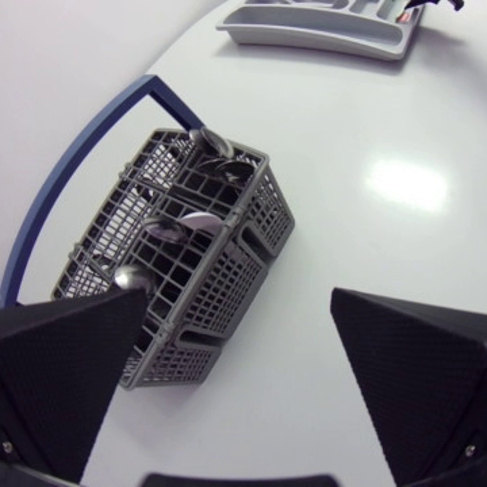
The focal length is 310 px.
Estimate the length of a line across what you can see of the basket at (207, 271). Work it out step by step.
Physical span ≈ 18.1 cm
Edge pixels: (98, 212), (249, 304)
Apparent span = √((249 − 98)² + (304 − 212)²) = 177 px
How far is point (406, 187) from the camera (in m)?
0.304
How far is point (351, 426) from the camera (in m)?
0.223
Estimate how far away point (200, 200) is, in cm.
25.3
